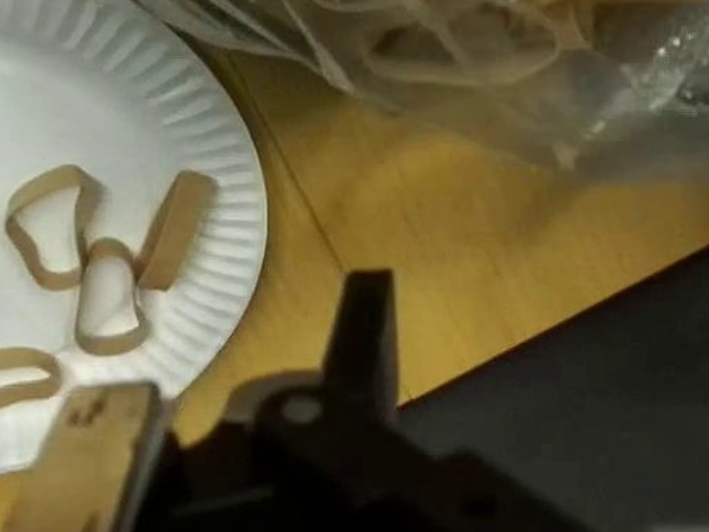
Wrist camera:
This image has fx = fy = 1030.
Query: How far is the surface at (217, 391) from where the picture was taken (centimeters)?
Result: About 48.2 centimeters.
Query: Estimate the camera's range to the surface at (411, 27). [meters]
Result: About 0.250 meters.
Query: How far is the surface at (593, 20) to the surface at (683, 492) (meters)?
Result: About 0.303 meters.
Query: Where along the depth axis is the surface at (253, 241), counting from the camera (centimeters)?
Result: About 43.2 centimeters.
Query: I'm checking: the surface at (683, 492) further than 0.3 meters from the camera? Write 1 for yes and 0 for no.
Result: 1
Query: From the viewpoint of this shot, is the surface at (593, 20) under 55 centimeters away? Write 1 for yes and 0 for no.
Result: 1
